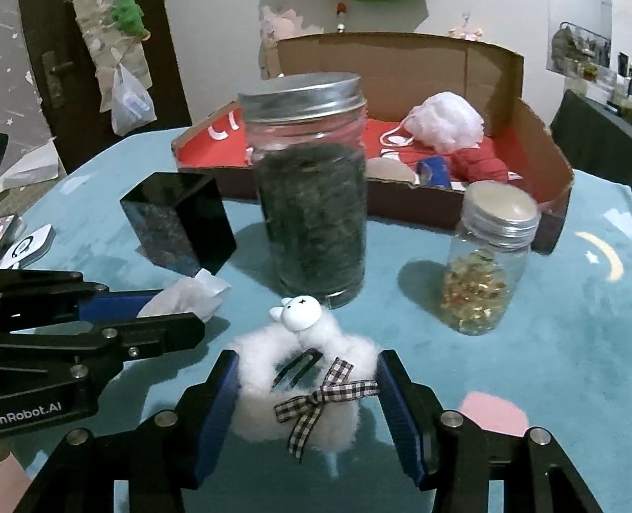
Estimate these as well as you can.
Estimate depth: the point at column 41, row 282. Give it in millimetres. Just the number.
122

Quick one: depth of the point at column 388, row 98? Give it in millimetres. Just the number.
411

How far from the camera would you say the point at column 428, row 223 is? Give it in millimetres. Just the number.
238

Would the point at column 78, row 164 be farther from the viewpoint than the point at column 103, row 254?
yep

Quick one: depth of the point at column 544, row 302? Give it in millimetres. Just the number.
172

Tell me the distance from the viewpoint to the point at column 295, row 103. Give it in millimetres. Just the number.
111

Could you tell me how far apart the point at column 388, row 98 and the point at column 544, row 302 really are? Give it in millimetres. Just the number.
357

